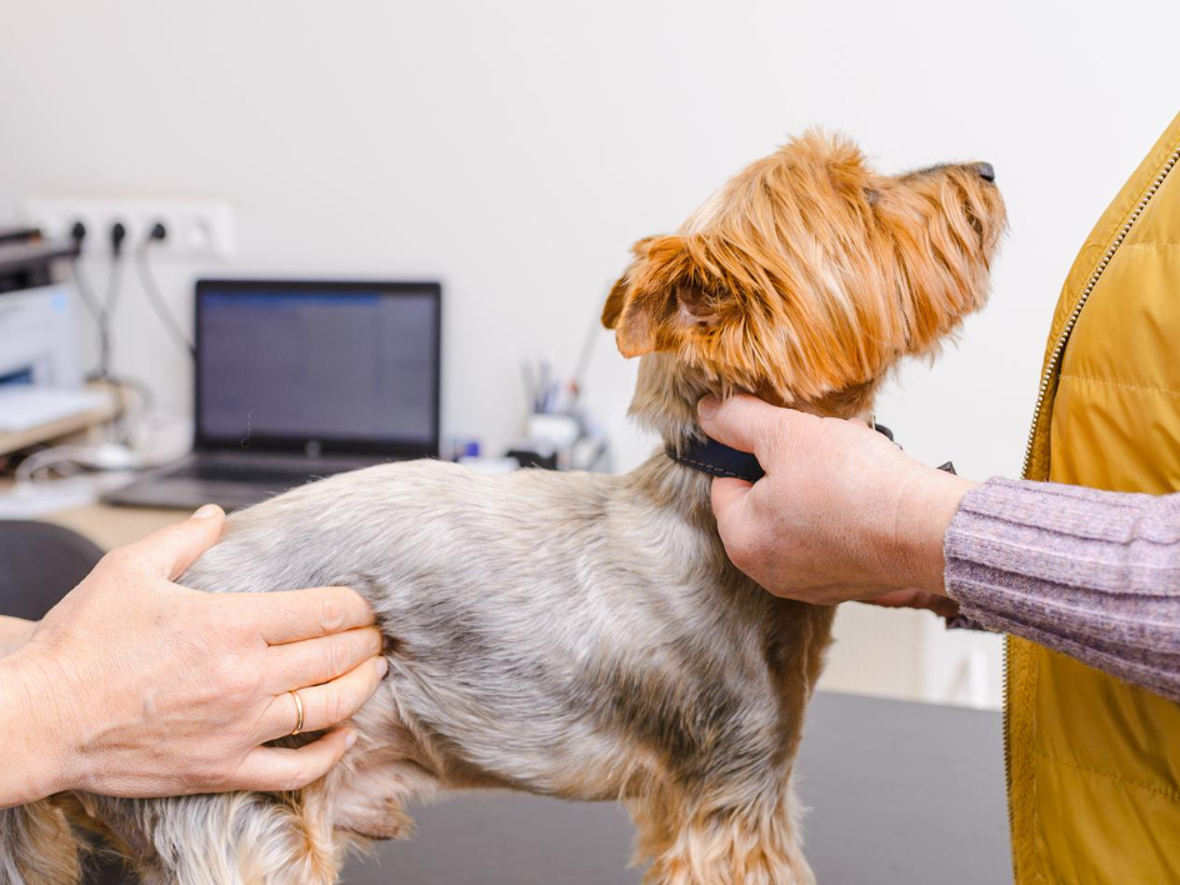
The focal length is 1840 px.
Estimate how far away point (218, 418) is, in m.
2.163
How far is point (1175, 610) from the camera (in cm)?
89.2
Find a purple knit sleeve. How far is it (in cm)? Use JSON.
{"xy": [1105, 588], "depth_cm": 90.7}
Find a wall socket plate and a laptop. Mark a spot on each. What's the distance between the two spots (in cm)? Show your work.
Wall socket plate: at (138, 218), depth ≈ 218.3 cm
Laptop: at (303, 386), depth ≈ 212.4 cm
Offset across the image ≈ 29.1 cm
Depth offset = 218.3 − 212.4 = 5.9 cm
Distance = √(offset across the image² + depth offset²) = √(29.1² + 5.9²) = 29.7 cm
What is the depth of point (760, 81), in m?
1.895
